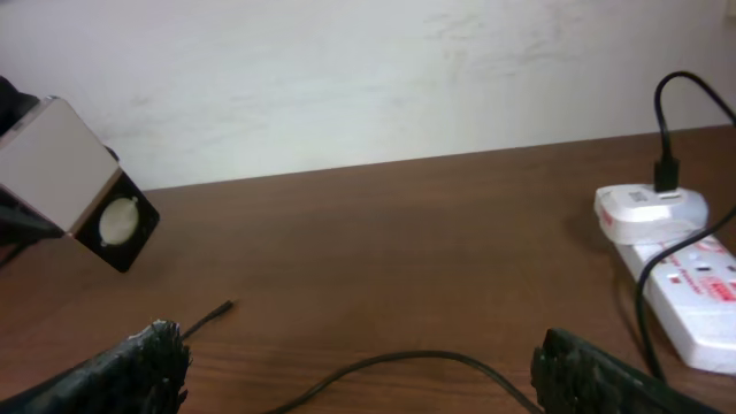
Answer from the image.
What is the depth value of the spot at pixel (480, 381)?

26.3 centimeters

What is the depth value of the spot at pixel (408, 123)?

59.9 centimeters

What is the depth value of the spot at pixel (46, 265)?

56.5 centimeters

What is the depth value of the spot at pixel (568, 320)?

29.2 centimeters

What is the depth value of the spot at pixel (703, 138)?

49.3 centimeters

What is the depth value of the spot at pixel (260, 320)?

36.3 centimeters

